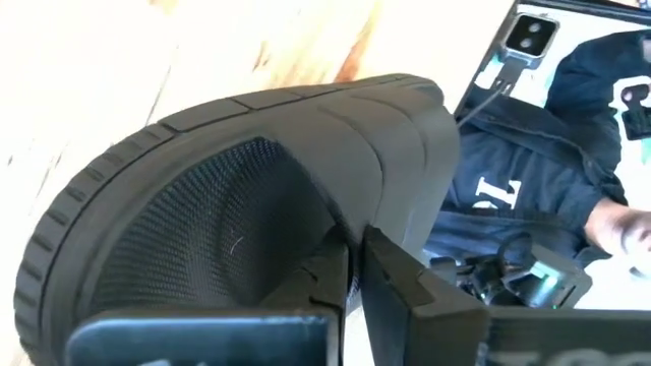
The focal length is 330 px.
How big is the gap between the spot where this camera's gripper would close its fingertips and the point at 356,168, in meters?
0.03

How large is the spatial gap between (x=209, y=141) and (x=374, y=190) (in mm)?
58

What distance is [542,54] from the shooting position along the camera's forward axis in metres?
0.34

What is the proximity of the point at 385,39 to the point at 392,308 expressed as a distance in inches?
6.66

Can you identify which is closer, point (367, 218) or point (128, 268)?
point (128, 268)

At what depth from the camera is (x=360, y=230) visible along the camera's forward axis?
10.0 cm

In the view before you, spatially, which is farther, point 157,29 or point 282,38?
point 282,38

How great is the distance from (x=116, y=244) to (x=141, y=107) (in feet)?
0.15

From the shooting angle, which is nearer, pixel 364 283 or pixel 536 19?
pixel 364 283

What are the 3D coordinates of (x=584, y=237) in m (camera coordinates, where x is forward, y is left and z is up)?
(0.752, -0.591, -0.119)

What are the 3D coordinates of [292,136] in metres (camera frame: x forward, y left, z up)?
(0.104, 0.011, 0.016)

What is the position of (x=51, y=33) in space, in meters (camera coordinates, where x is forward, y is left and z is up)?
(0.078, 0.066, 0.037)

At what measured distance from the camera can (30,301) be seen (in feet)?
0.24

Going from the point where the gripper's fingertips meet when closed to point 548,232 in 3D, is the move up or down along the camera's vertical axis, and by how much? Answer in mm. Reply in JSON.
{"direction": "down", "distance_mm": 86}

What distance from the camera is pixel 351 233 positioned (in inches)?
3.78

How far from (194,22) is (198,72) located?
0.051ft

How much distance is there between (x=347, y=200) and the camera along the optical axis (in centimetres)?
10.2

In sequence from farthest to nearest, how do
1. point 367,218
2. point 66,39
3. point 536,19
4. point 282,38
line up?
point 536,19 → point 282,38 → point 367,218 → point 66,39

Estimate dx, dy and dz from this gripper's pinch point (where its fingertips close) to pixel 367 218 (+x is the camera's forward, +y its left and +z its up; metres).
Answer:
(0.000, -0.003, 0.008)

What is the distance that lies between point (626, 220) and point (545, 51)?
0.59 m

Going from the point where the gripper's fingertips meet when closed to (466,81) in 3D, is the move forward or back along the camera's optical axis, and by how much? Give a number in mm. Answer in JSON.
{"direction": "forward", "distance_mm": 246}

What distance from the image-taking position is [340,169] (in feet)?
0.34

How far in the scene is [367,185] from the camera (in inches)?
4.52

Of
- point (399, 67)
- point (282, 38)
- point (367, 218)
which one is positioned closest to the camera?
point (367, 218)

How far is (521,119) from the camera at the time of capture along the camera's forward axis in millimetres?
795

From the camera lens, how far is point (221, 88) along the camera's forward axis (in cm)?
12.2

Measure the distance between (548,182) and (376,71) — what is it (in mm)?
733
